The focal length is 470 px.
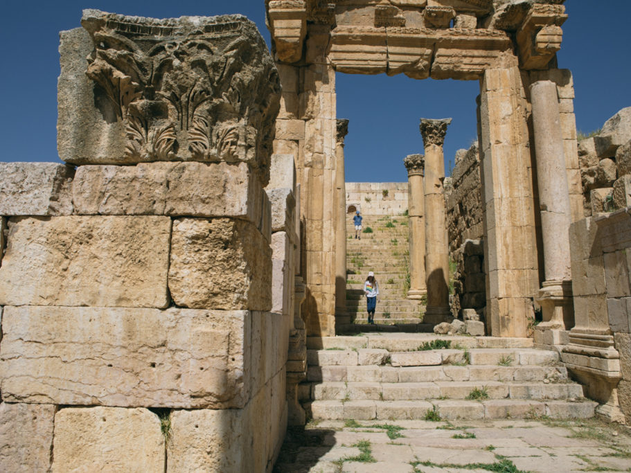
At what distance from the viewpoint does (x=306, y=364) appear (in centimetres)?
590

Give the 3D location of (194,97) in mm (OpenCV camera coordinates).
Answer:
(-715, -820, 2799)

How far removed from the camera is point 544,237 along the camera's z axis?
8.11m

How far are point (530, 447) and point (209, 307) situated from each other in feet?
11.9

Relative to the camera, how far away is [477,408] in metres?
5.57

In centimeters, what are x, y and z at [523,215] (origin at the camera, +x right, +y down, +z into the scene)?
(371, -38, 847)

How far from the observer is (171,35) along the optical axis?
111 inches

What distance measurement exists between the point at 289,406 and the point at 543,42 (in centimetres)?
761

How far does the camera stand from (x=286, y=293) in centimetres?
473

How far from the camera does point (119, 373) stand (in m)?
2.59

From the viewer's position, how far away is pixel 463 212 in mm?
13195

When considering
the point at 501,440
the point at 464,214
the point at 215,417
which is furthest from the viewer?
the point at 464,214

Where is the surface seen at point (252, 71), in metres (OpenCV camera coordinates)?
(-0.38, -0.98, 2.82)

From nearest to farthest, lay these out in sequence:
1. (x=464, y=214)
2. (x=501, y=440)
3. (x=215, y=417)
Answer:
(x=215, y=417)
(x=501, y=440)
(x=464, y=214)

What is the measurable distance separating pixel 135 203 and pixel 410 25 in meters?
7.98

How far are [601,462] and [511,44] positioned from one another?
7558 mm

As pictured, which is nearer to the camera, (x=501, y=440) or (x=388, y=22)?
(x=501, y=440)

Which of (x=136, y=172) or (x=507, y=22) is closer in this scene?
(x=136, y=172)

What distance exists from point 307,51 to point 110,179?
6.90 m

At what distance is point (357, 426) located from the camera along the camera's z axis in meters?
5.20

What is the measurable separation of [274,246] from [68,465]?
8.08ft

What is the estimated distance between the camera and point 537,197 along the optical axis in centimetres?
868

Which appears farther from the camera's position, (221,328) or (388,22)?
(388,22)
